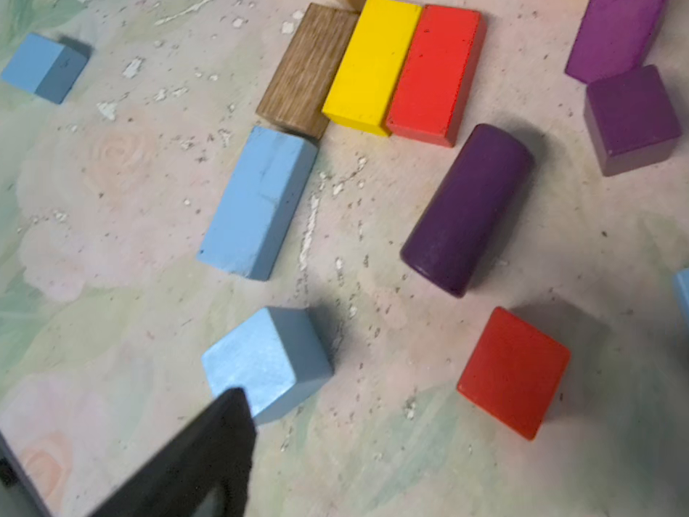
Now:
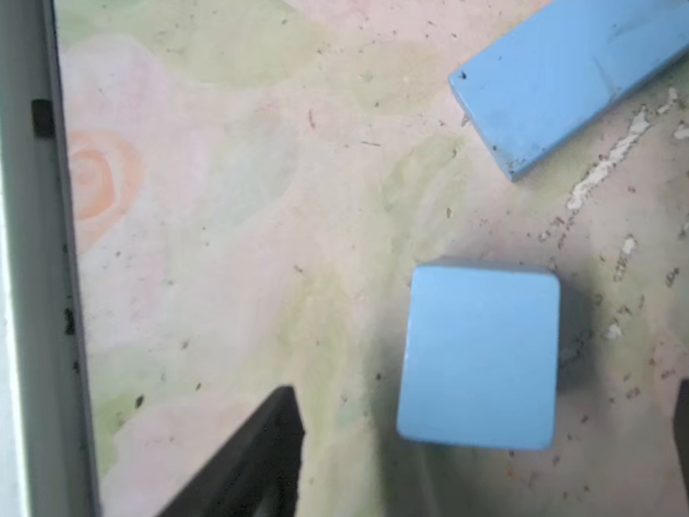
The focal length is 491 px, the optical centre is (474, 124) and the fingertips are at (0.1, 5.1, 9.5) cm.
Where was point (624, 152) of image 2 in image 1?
[314, 222]
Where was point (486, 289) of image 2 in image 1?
[239, 337]
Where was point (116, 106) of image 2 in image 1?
[39, 419]
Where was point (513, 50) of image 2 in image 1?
[220, 220]
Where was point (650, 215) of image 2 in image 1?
[341, 240]
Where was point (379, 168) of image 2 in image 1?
[198, 330]
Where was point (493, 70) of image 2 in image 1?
[215, 237]
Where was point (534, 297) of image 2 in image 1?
[261, 322]
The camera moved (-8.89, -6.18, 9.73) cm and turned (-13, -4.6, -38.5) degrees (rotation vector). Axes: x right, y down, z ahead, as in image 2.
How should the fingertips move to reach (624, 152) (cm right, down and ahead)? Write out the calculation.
In image 1: (314, 222)
Lens distortion: small
Without the rotation = (314, 222) rotated by (13, 4.6, 38.5) degrees = (364, 11)
Parallax in x = 364 - 624 = -260 px
Pixels from centre = 364 - 474 = -110 px
Depth = (focal length · move right - pixels from centre · move ahead) / parallax = (491 · (-8.89) - (-110) · 9.73) / (-260) = (-4364.99 - (-1070.3)) / (-260) = -3294.69 / (-260) = 12.7 cm
Right of the camera = (x - centre x) · depth / focal length = (624 - 474) · 12.7 / 491 = 3.9 cm
Down from the camera = (y - centre y) · depth / focal length = (152 - 124) · 12.7 / 491 = 0.7 cm
Offset = (right, down, depth) - fingertips = (3.9, 0.7, 12.7) - (0.1, 5.1, 9.5) = (3.8, -4.4, 3.2) cm
Between the fingers? no
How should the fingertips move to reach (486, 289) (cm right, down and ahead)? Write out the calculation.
In image 1: (239, 337)
Lens distortion: small
Without the rotation = (239, 337) rotated by (13, 4.6, 38.5) degrees = (250, 54)
Parallax in x = 250 - 486 = -236 px
Pixels from centre = 250 - 474 = -224 px
Depth = (focal length · move right - pixels from centre · move ahead) / parallax = (491 · (-8.89) - (-224) · 9.73) / (-236) = (-4364.99 - (-2179.52)) / (-236) = -2185.47 / (-236) = 9.3 cm
Right of the camera ≈ 0.2 cm
Down from the camera ≈ 2.9 cm
Offset = (right, down, depth) - fingertips = (0.2, 2.9, 9.3) - (0.1, 5.1, 9.5) = (0.1, -2.2, -0.2) cm
Between the fingers? no
